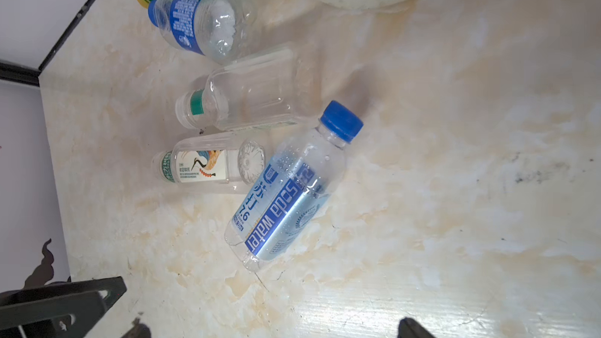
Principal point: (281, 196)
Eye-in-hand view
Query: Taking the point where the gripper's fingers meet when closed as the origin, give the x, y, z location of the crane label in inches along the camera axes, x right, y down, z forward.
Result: (-2.7, -2.9, 6.3)
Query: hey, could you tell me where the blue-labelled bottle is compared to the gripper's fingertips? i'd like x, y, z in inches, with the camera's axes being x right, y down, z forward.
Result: (-2.8, -7.9, 6.0)
